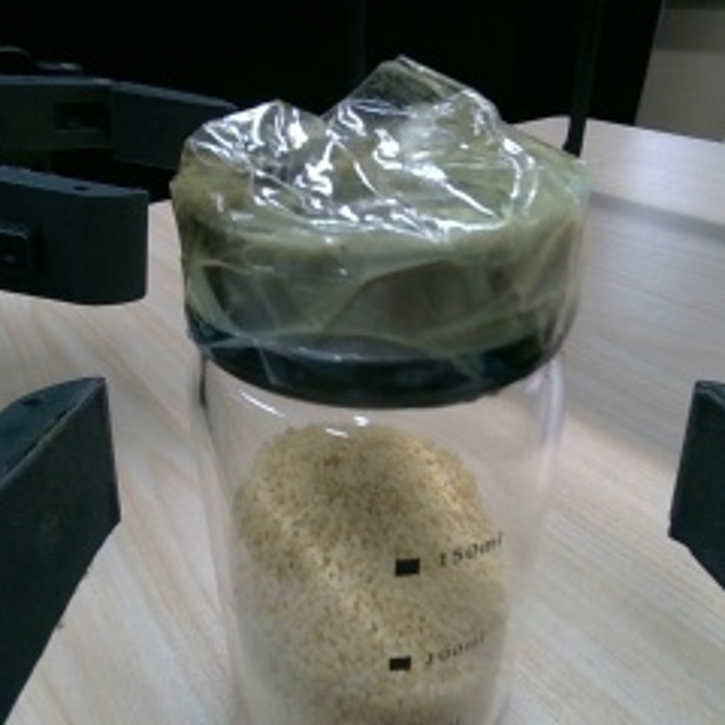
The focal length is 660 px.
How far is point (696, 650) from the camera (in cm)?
14.5
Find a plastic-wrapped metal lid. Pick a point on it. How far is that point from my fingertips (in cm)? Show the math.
Where the fingertips would meet: pixel (383, 401), depth ≈ 11.2 cm
Plastic-wrapped metal lid: pixel (382, 215), depth ≈ 6.9 cm
Forward = object depth − fingertip depth = 6.9 − 11.2 = -4.3 cm
Right of the fingertips ≈ -0.3 cm
Down from the fingertips ≈ -2.2 cm
Distance = √(forward² + right² + down²) = √((-4.3)² + (-0.3)² + (-2.2)²) = 4.8 cm
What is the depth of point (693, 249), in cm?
34.2
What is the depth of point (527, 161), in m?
0.075
